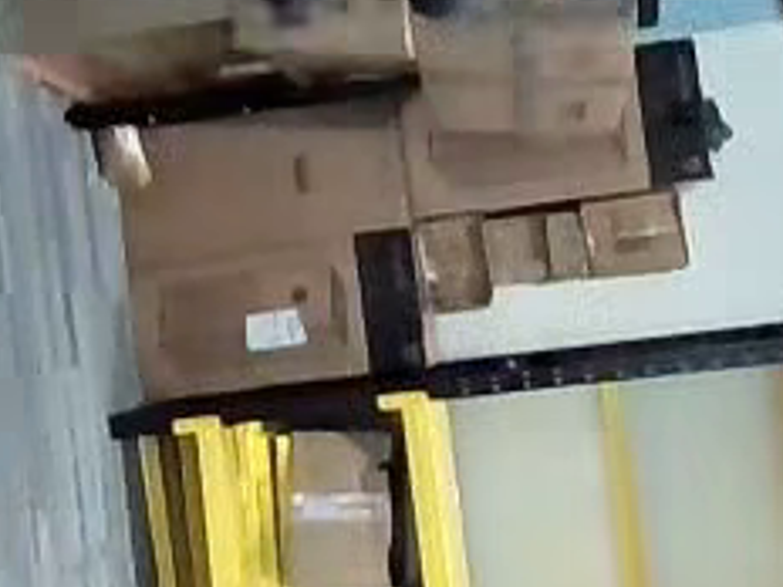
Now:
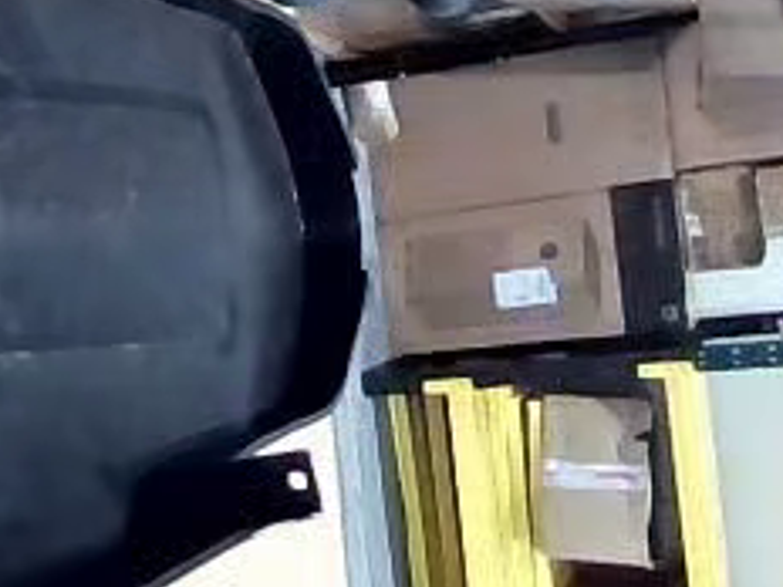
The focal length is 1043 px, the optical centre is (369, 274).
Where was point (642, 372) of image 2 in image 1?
[383, 404]
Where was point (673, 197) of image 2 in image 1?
[410, 244]
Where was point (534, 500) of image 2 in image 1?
[282, 537]
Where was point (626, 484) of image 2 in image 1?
[368, 513]
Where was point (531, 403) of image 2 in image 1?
[279, 438]
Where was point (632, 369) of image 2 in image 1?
[374, 401]
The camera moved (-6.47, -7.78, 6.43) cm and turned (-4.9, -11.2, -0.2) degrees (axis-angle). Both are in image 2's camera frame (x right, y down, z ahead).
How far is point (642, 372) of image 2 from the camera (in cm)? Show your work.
In image 1: (383, 404)
Lens distortion: small
Corrected for the turn = (383, 404) rotated by (4.9, 11.2, 0.2) degrees = (589, 316)
Parallax in y = 316 - 372 = -56 px
Pixels from centre = 316 - 274 = 42 px
Depth = (focal length * move down - pixels from centre * move ahead) / parallax = (1043 * (-7.78) - 42 * 6.43) / (-56) = (-8114.54 - 270.06) / (-56) = -8384.6 / (-56) = 149.7 cm
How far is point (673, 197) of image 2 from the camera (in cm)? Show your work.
In image 1: (410, 244)
Lens distortion: small
Corrected for the turn = (410, 244) rotated by (4.9, 11.2, 0.2) degrees = (620, 152)
Parallax in x = 620 - 673 = -53 px
Pixels from centre = 620 - 369 = 251 px
Depth = (focal length * move right - pixels from centre * move ahead) / parallax = (1043 * (-6.47) - 251 * 6.43) / (-53) = (-6748.21 - 1613.93) / (-53) = -8362.14 / (-53) = 157.8 cm
